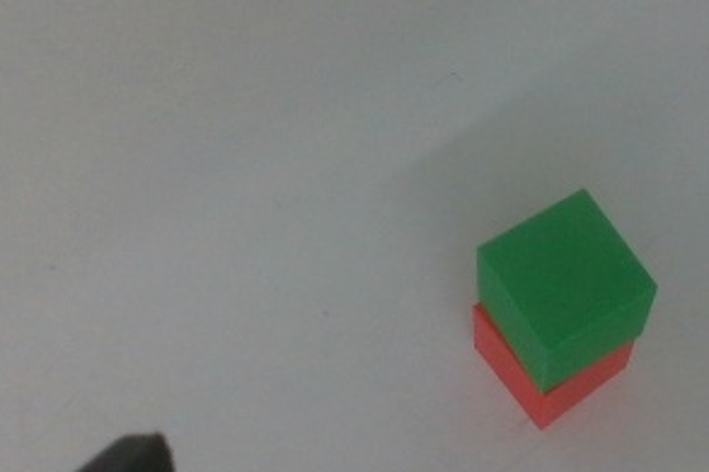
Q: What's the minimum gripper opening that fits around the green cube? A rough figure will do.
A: 2 inches.
